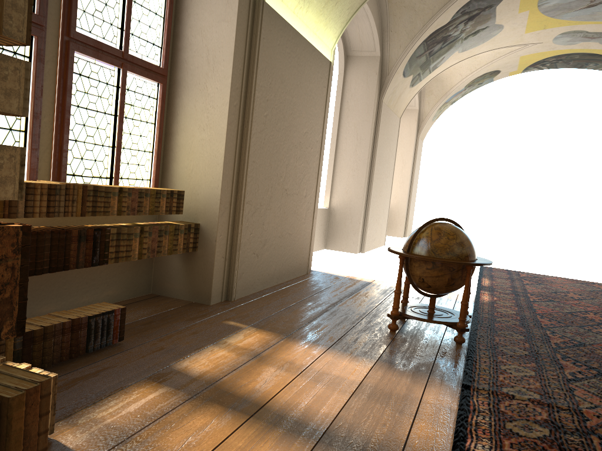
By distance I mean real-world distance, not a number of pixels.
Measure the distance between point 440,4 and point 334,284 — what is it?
7.72m

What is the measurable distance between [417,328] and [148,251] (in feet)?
11.3

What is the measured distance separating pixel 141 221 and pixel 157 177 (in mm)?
597

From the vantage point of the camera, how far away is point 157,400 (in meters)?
3.75

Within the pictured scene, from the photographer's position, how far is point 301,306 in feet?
23.5

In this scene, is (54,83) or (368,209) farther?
(368,209)

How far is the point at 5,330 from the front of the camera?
2.63 m

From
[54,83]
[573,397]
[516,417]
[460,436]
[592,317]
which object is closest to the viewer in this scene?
[460,436]

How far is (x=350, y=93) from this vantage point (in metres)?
13.9

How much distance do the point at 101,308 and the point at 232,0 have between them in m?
4.03

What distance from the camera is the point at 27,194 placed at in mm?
4123

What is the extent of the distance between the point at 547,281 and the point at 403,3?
755 cm

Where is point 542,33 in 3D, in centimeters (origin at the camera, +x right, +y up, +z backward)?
(776, 649, -1671)

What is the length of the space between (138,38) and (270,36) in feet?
6.04

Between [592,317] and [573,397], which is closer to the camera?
[573,397]

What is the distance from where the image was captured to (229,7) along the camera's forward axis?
21.0ft

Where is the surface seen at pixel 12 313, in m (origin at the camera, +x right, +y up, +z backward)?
(-1.47, -0.40, -2.66)

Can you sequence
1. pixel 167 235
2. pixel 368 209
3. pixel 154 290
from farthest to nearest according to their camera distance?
1. pixel 368 209
2. pixel 154 290
3. pixel 167 235

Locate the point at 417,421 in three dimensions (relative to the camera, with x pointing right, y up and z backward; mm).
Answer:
(864, -1379, -3859)

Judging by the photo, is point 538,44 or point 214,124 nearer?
point 214,124

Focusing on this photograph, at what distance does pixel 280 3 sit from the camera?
7.24 meters

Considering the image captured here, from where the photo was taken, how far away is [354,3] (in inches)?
367

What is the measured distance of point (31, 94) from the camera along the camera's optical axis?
479 centimetres
